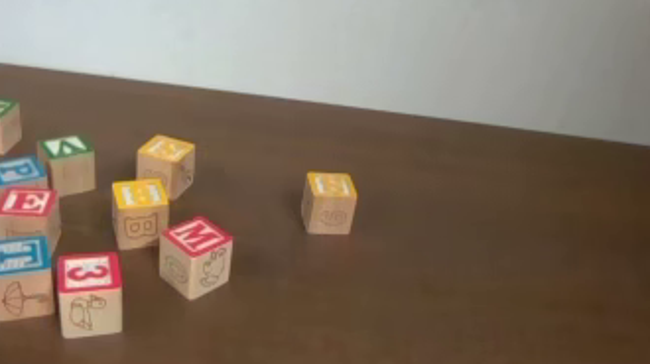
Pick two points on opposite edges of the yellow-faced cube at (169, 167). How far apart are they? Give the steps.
Physical size: about 3.9 cm
Edge pixels: (139, 165), (194, 170)
Size in pixels = sqrt((194 - 139)^2 + (170 - 165)^2) = 55 px
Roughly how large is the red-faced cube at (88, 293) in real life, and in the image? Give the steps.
Physical size: about 4.1 cm
Edge pixels: (87, 254), (91, 334)
Size in pixels = sqrt((91 - 87)^2 + (334 - 254)^2) = 80 px
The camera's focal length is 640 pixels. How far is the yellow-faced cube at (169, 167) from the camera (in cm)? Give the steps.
Depth = focal length * physical size / size in pixels = 640 * 3.9 / 55 = 45.4 cm
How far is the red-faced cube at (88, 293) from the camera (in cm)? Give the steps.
Depth = focal length * physical size / size in pixels = 640 * 4.1 / 80 = 32.8 cm
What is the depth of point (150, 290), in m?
0.365
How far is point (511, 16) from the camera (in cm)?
57.9
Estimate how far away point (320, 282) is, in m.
0.391
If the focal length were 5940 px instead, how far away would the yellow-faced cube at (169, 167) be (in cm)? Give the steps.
Depth = focal length * physical size / size in pixels = 5940 * 3.9 / 55 = 421.2 cm
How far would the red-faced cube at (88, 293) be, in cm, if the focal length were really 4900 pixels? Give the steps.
Depth = focal length * physical size / size in pixels = 4900 * 4.1 / 80 = 251.1 cm
